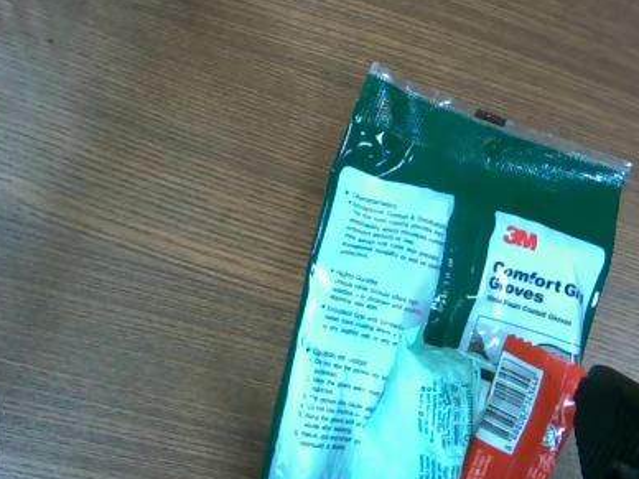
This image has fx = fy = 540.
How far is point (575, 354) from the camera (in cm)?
23.4
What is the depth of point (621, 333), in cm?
25.5
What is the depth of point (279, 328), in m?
0.229
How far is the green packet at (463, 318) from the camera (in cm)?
24.3
